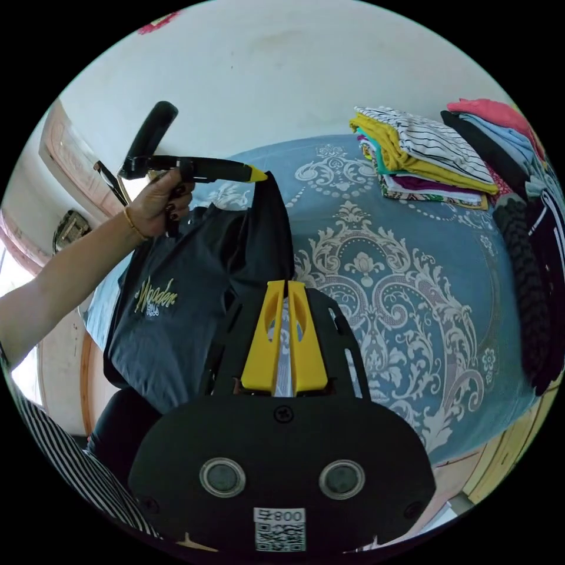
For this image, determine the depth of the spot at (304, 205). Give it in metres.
0.318 m or so.
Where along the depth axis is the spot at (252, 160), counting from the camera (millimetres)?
Looks like 501 mm.
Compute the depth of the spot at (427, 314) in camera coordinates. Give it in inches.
Around 6.7 in.
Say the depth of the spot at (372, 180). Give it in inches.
That's 11.9 in.
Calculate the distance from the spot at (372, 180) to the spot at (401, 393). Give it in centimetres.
It's about 40.7 cm.
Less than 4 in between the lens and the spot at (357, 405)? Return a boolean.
True
